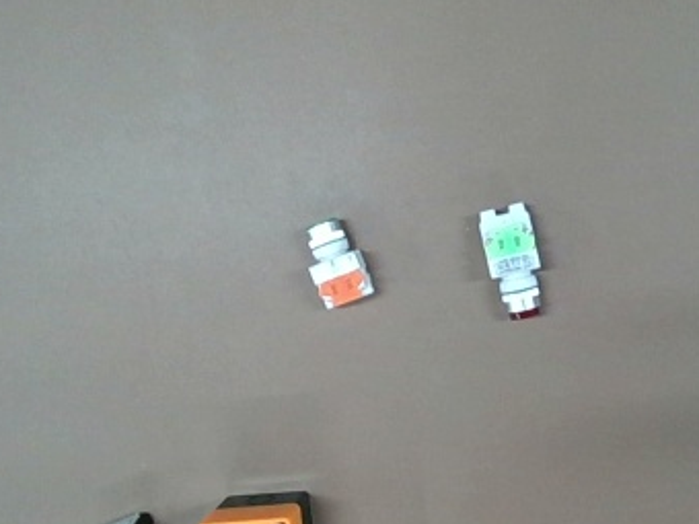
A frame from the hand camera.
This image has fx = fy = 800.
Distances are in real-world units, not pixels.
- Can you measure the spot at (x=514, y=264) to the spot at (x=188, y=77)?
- 11.2 in
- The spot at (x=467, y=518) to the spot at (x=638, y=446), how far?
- 5.8 in
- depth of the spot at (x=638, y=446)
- 23.3 in
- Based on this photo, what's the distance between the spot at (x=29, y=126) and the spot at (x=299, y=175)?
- 8.3 in
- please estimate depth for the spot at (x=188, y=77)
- 25.1 in
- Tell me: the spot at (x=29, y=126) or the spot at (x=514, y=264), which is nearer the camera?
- the spot at (x=514, y=264)
